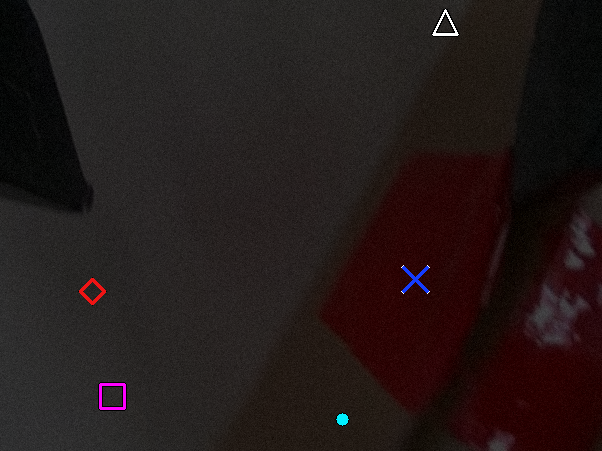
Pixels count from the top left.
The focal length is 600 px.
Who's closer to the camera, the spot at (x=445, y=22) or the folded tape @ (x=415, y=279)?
The folded tape @ (x=415, y=279).

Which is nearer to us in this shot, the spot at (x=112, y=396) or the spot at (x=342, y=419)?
I'd say the spot at (x=342, y=419).

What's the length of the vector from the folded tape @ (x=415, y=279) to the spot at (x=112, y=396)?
Approximately 2.9in.

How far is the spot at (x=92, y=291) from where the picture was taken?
The camera is 5.1in from the spot at (x=92, y=291).

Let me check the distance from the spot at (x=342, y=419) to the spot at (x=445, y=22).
Looks like 4.2in.

